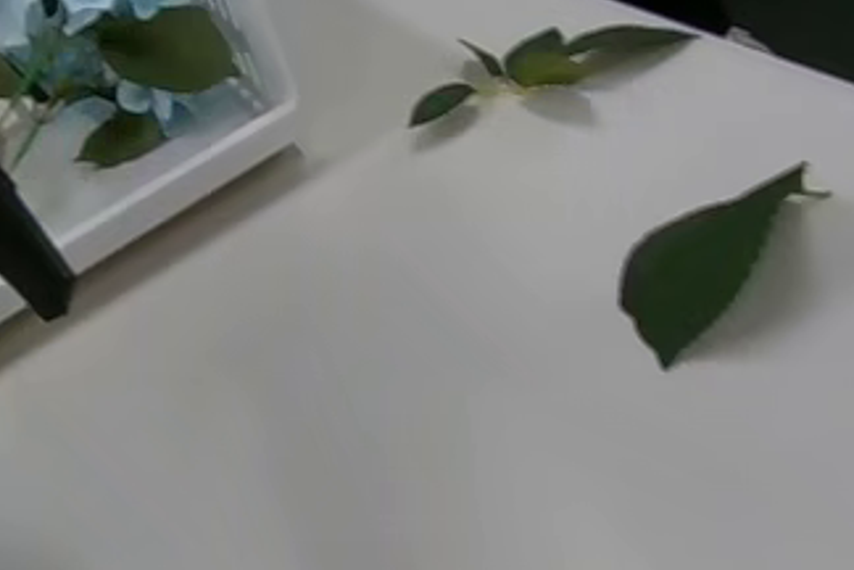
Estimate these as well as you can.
Q: Determine whether the dark green leaf at (191, 48) is narrower than 22mm.
A: Nope
Q: How far away from the viewer does the dark green leaf at (191, 48) sit, in mm? Digits only.
A: 639
Q: What is the true length of the dark green leaf at (191, 48), not its size in pixels, in mm? Digits only.
A: 74
